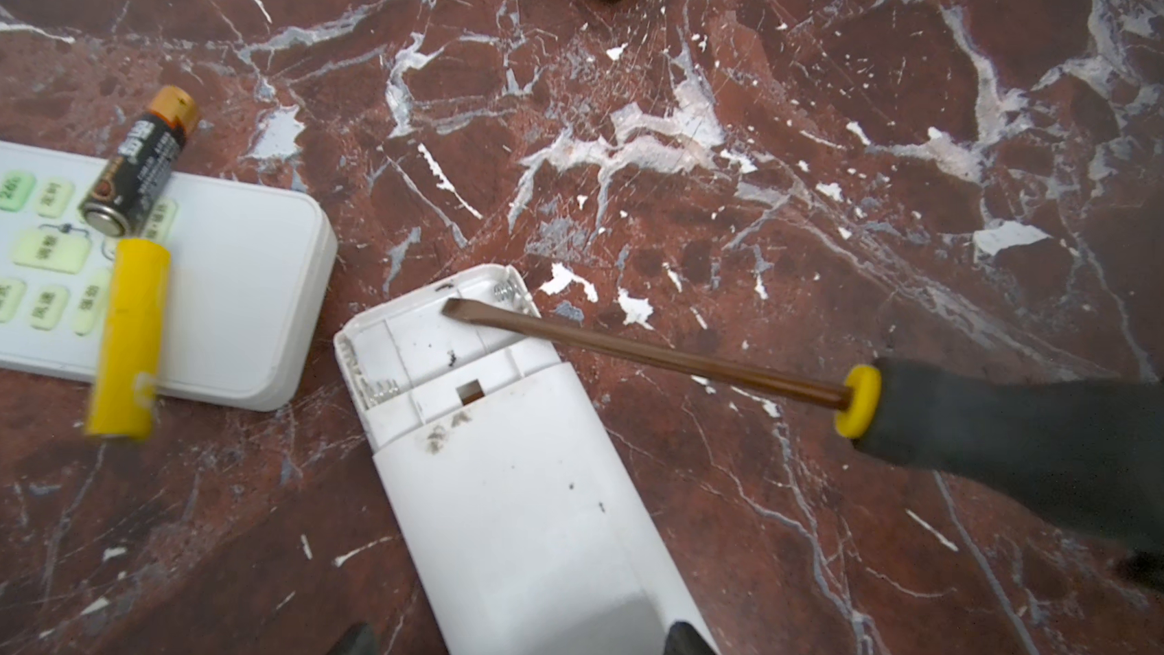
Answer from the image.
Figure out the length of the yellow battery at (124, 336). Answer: 4.2 centimetres.
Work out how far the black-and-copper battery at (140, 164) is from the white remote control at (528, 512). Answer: 12.1 centimetres.
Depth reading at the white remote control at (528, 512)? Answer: 10.5 centimetres.
